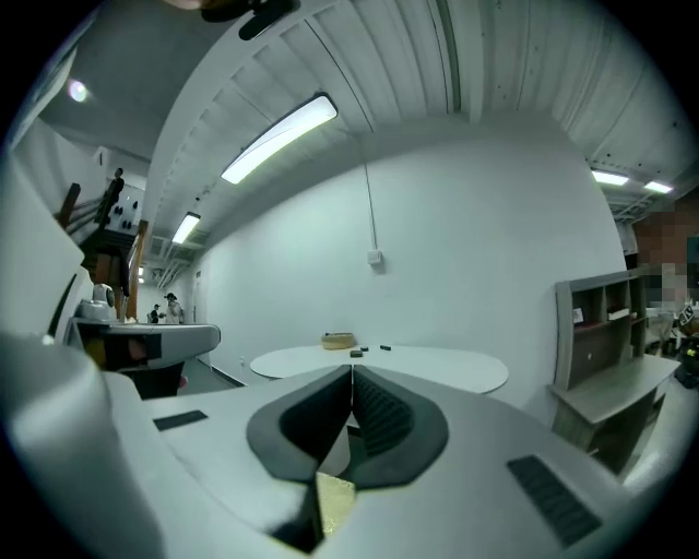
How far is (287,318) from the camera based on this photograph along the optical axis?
88.9 cm

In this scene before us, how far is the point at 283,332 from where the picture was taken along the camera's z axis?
904mm

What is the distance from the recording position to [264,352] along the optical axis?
0.99m

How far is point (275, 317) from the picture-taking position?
93.3cm

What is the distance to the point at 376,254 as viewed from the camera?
2.282ft

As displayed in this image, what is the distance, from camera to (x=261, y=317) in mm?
995

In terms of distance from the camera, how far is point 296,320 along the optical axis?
86.0cm

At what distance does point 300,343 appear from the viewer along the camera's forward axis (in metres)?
0.85
